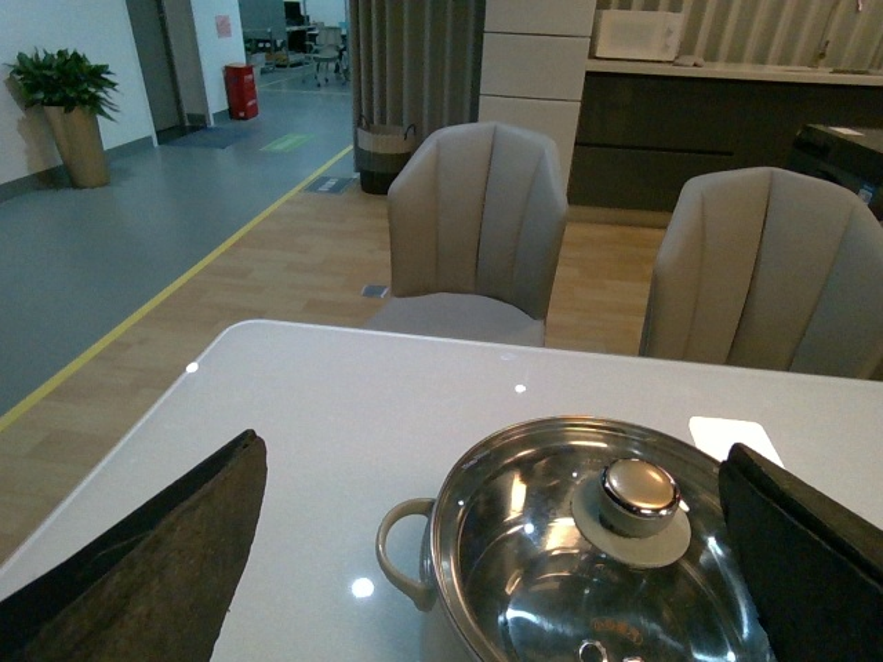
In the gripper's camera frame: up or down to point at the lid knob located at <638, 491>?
Down.

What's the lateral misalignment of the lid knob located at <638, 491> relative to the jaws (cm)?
Right by 10.3 cm.

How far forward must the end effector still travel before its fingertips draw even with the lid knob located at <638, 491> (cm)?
Approx. 14.9 cm.

